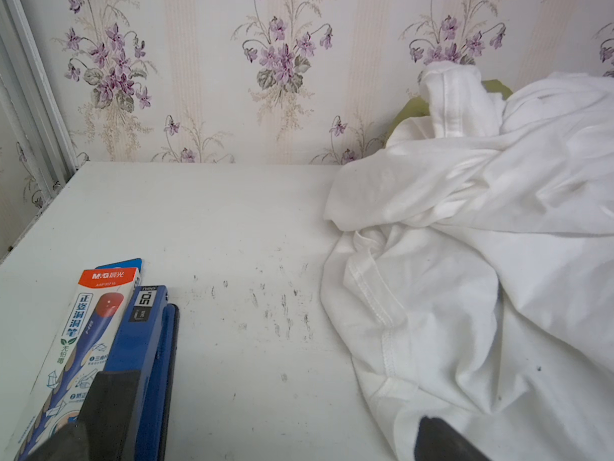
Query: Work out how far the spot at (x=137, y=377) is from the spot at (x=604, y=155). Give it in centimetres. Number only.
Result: 31.9
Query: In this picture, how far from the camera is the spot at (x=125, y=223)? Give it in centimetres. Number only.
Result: 35.3
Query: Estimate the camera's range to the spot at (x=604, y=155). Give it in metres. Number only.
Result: 0.255
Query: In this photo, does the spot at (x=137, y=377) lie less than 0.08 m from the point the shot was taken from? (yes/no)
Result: no
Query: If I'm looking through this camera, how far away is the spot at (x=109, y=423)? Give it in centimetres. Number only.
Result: 15.0
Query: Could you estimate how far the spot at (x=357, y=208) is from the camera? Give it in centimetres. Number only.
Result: 31.7
